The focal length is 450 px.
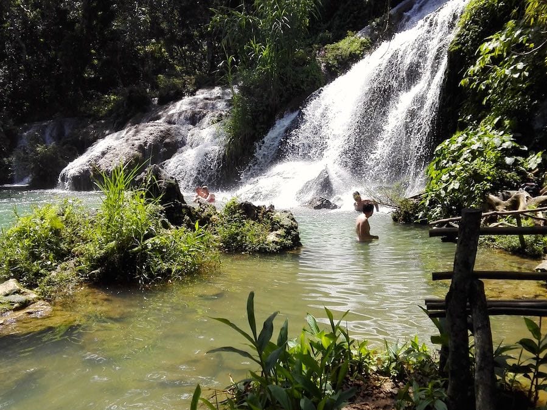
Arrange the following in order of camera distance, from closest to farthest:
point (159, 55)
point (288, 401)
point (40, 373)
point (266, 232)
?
point (288, 401), point (40, 373), point (266, 232), point (159, 55)

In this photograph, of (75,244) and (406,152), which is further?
(406,152)

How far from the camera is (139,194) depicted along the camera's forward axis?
6092 millimetres

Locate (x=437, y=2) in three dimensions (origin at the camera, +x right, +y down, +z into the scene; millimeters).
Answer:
(7285, -9006, 19367)

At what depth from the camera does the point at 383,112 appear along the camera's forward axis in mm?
15226

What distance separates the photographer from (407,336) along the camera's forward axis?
144 inches

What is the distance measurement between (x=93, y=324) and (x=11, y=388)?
1144 mm

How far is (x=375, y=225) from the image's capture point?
9.96 meters

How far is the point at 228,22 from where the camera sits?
20.2m

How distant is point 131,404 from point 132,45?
2892cm

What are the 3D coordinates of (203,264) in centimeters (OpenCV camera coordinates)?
(-95, 82, 623)

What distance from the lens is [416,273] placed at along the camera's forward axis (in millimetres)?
5704

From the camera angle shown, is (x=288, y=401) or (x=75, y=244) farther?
(x=75, y=244)

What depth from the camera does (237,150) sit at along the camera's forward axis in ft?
59.5

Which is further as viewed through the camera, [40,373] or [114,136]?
[114,136]

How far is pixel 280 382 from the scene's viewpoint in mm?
2400

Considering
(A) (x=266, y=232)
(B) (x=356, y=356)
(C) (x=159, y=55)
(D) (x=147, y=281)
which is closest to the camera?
(B) (x=356, y=356)

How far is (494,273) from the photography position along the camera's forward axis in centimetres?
244

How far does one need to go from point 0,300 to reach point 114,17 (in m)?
28.8

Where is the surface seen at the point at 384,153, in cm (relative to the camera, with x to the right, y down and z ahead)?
(357, -165, 1406)

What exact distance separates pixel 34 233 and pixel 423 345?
5.13 m

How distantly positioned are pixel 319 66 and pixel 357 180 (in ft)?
25.7

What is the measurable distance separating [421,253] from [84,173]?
54.5 ft
